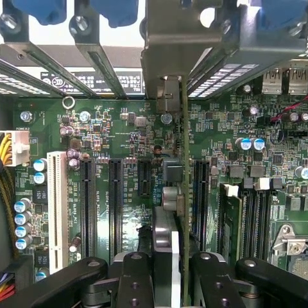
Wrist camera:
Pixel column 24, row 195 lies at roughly 18 cm from the camera.
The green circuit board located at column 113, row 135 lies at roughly 18 cm from the camera.
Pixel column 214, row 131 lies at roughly 18 cm from the camera.
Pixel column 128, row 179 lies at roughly 18 cm from the camera.
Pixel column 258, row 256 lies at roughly 19 cm from the camera.
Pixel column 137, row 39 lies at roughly 8 cm from the camera.
